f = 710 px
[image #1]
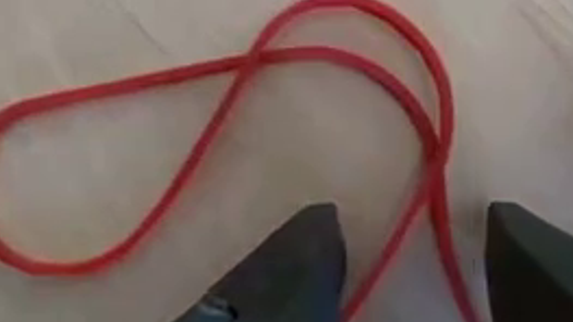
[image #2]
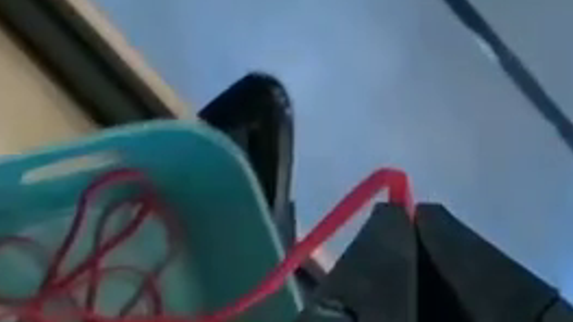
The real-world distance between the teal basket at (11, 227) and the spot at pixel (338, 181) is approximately 114.2 centimeters.
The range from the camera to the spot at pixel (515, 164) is 162.9 centimeters.
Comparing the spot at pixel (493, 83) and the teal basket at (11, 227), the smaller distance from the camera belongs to the teal basket at (11, 227).
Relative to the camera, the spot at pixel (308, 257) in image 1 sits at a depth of 8.5 centimeters.
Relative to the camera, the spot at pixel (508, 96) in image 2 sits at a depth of 168.5 centimeters.
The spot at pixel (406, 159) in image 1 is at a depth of 12.0 centimeters.
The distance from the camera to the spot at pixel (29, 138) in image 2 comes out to 28.9 centimeters.
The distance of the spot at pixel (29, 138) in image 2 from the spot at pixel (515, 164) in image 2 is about 148.4 centimeters.
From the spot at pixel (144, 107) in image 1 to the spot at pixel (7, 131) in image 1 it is 2.2 centimeters.
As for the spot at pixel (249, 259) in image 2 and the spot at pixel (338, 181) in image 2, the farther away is the spot at pixel (338, 181) in image 2.
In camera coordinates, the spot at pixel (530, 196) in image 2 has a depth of 162.4 centimeters.
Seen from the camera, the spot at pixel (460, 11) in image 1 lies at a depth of 12.1 centimeters.
